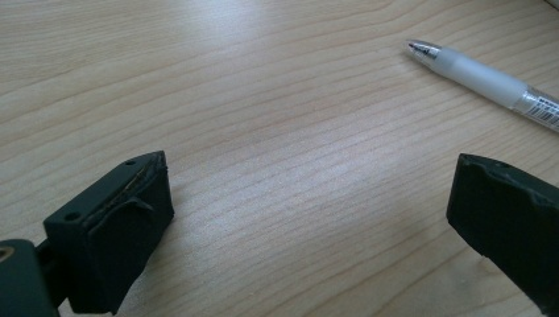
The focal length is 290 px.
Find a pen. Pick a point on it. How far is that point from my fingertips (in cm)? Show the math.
Where the fingertips would meet: pixel (305, 163), depth ≈ 11.2 cm
Pen: pixel (496, 85), depth ≈ 12.4 cm
Forward = object depth - fingertip depth = 12.4 - 11.2 = 1.2 cm
Right of the fingertips ≈ 8.5 cm
Down from the fingertips ≈ -3.4 cm
Distance = √(forward² + right² + down²) = √(1.2² + 8.5² + (-3.4)²) = 9.2 cm
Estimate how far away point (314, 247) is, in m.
0.096
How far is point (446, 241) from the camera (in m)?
0.100
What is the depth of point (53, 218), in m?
0.055
